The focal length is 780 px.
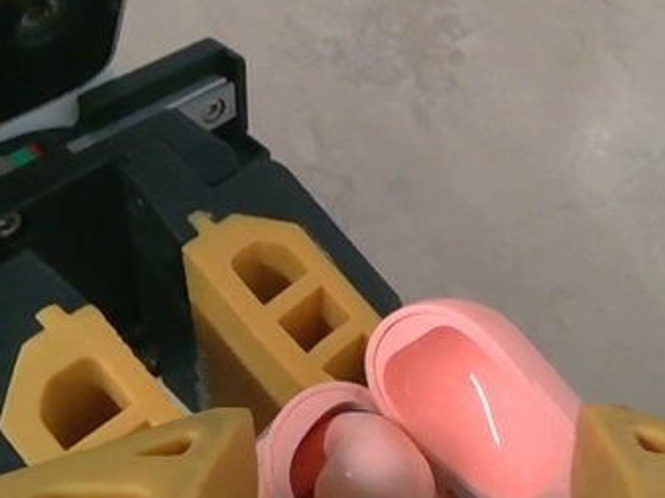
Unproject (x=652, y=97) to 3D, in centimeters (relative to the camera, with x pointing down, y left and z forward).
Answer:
(-9.1, -19.3, 44.5)

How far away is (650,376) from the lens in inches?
14.17

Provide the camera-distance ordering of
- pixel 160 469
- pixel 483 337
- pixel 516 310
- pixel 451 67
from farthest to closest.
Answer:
pixel 451 67 → pixel 516 310 → pixel 483 337 → pixel 160 469

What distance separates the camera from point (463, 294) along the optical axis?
39.5cm

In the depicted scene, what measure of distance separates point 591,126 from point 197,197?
353 mm

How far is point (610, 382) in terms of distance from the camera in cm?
36.1

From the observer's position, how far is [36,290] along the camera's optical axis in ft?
0.407

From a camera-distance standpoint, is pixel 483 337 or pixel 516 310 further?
pixel 516 310

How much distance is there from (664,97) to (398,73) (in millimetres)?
163

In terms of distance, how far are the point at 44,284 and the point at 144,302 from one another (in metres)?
0.041

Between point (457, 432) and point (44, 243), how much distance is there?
8.0 cm

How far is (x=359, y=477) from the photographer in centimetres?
10.4

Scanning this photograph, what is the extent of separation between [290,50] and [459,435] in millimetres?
424

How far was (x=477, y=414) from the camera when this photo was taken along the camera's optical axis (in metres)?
0.105

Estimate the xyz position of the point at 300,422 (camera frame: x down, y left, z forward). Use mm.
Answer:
(23, 4, 109)

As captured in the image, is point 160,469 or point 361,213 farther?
point 361,213

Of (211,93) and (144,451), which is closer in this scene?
(144,451)

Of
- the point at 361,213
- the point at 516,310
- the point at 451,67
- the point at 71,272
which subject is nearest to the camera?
the point at 71,272

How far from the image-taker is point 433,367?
10.7 centimetres

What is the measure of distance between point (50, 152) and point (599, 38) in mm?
419

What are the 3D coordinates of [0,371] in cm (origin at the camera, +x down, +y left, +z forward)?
(1.7, 4.6, 11.7)

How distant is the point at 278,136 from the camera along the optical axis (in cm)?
46.1

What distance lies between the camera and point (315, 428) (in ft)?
0.360
